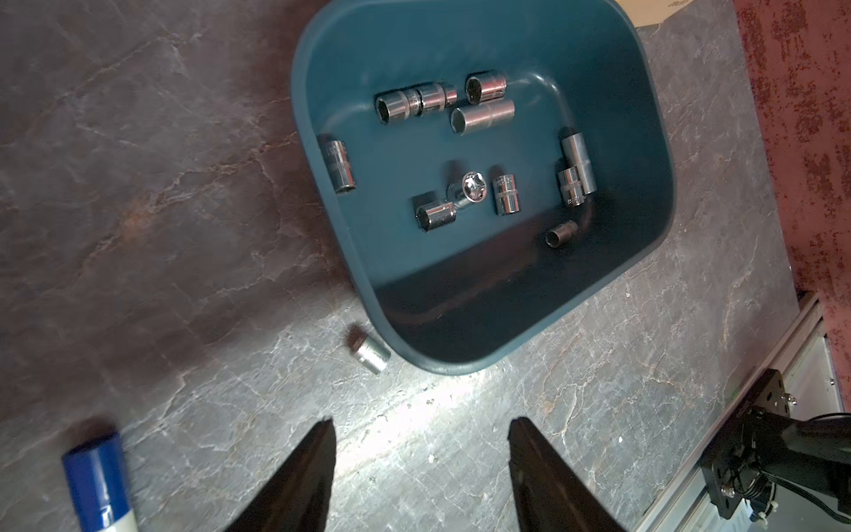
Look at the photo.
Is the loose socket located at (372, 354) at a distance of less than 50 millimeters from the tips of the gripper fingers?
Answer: no
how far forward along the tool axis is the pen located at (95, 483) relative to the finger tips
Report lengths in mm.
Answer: 8
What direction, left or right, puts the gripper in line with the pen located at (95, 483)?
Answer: left
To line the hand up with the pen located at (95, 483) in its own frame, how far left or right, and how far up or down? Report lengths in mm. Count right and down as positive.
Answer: -134, 41
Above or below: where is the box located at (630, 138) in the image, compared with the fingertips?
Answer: above
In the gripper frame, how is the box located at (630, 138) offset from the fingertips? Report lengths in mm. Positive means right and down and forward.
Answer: 165, -65, 190
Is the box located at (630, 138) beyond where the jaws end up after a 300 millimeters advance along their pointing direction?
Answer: no
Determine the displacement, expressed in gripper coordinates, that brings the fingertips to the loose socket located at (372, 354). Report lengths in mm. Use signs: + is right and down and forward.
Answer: -28, 32, 68
